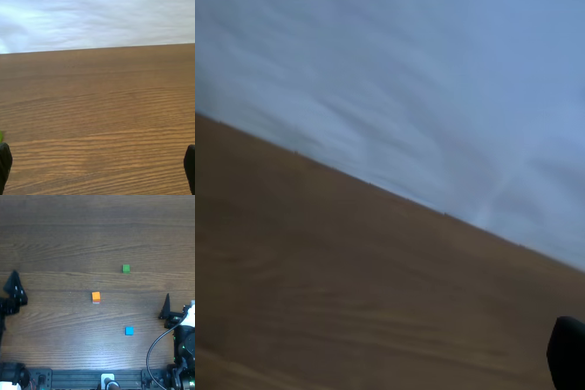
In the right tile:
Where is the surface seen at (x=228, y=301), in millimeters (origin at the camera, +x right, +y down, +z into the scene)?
(-177, 117, 402)

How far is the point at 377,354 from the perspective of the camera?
0.432 m

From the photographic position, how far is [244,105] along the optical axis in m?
0.623

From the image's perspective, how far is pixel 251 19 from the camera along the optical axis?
539 mm

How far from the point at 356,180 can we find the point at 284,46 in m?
0.251

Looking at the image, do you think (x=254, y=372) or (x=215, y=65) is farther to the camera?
(x=215, y=65)

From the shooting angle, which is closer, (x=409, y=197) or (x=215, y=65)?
(x=215, y=65)

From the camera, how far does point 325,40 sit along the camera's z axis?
55.1cm

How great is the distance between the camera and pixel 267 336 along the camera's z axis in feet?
1.283

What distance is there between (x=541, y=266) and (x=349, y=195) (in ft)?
1.237

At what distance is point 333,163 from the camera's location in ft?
2.231

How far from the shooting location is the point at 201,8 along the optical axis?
534 millimetres

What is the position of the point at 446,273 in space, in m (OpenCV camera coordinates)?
(0.085, 0.120, 0.588)

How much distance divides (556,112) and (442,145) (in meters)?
0.175

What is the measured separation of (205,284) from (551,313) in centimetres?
51.9

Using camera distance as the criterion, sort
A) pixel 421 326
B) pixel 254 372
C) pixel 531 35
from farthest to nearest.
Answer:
pixel 531 35
pixel 421 326
pixel 254 372

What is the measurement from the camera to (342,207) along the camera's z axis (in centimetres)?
60.6

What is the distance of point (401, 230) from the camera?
625 mm

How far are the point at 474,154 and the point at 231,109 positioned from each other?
0.416m

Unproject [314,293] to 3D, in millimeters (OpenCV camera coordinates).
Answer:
(-94, 121, 458)

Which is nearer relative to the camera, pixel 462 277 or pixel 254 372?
pixel 254 372

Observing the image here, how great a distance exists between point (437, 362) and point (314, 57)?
1.495ft

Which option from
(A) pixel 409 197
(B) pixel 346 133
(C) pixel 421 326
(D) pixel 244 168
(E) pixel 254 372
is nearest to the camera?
(E) pixel 254 372
